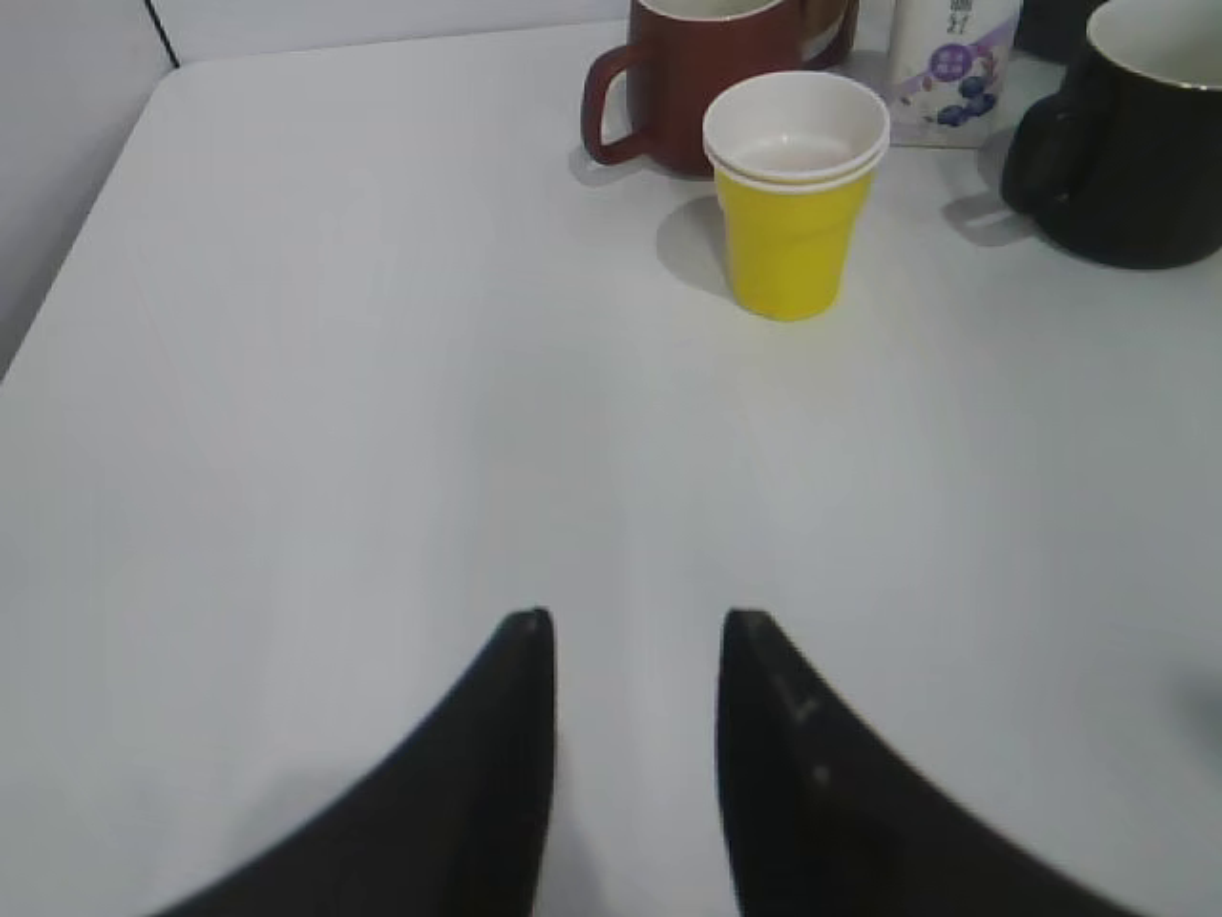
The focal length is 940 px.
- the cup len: 101 mm
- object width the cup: 57 mm
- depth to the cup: 349 mm
